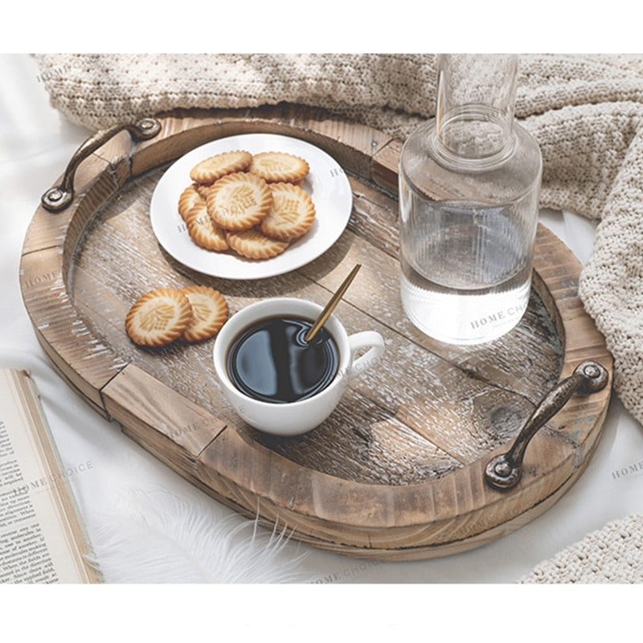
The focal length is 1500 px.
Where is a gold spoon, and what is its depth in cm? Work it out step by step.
Position in the image: (331, 305)
Edges: (305, 341), (360, 264)
Span in the image = sqrt((360 - 305)^2 + (341 - 264)^2) = 95 px
Actual span ≈ 6.0 cm
Depth = focal length * actual span / span in the image = 1500 * 6.0 / 95 = 94.7 cm
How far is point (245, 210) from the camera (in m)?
1.053
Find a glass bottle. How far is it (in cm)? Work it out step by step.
Position in the image: (468, 206)
Edges: (461, 343), (478, 56)
Span in the image = sqrt((478 - 461)^2 + (343 - 56)^2) = 288 px
Actual span ≈ 19.6 cm
Depth = focal length * actual span / span in the image = 1500 * 19.6 / 288 = 102.1 cm
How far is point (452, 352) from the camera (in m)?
1.014
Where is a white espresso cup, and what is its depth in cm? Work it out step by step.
Position in the image: (309, 405)
Edges: (220, 381), (382, 350)
Span in the image = sqrt((382 - 220)^2 + (381 - 350)^2) = 165 px
Actual span ≈ 10.5 cm
Depth = focal length * actual span / span in the image = 1500 * 10.5 / 165 = 95.5 cm
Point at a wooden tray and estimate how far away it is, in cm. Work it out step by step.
Position in the image: (386, 411)
Edges: (28, 231), (575, 476)
Span in the image = sqrt((575 - 28)^2 + (476 - 231)^2) = 599 px
Actual span ≈ 39.9 cm
Depth = focal length * actual span / span in the image = 1500 * 39.9 / 599 = 99.9 cm
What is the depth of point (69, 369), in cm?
100.2
